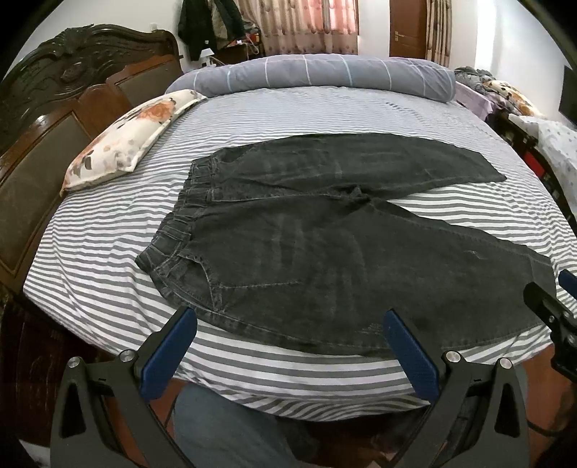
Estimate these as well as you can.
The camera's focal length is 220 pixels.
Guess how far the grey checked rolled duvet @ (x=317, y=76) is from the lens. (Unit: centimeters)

around 79.6cm

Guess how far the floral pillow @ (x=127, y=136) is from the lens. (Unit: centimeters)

around 48.1cm

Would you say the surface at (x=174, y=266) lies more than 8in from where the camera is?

yes

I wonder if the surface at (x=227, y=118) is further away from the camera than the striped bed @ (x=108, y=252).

yes

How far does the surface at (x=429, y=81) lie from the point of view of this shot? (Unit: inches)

around 27.9in

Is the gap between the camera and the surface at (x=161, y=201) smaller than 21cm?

no

